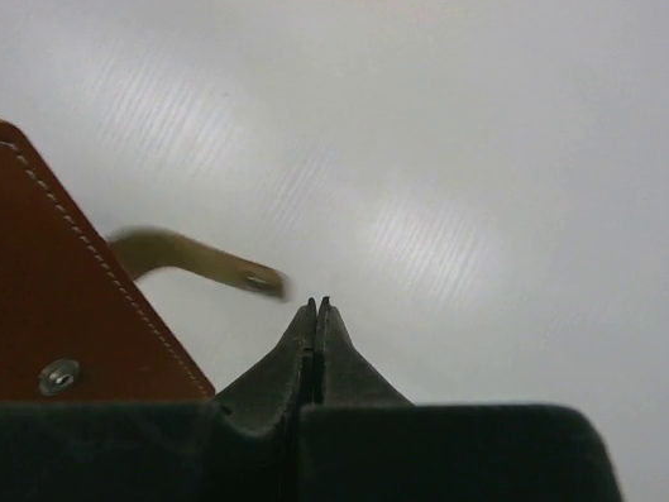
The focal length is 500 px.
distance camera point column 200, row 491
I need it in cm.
Somewhere near 3.5 centimeters.
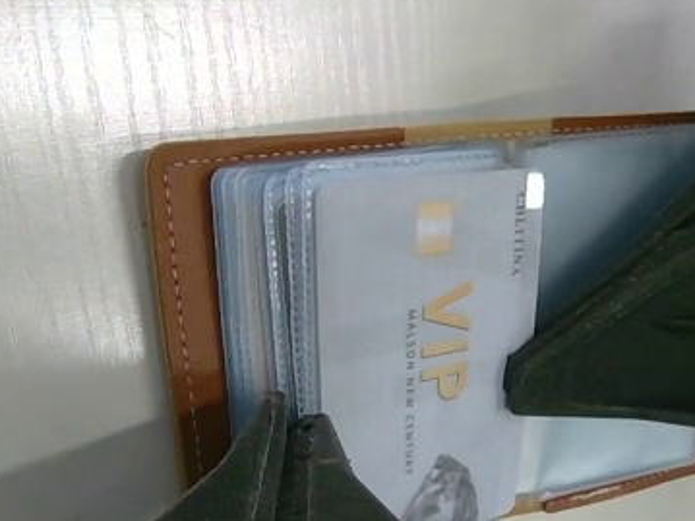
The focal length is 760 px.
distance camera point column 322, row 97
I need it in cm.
Somewhere near 16.4 centimeters.
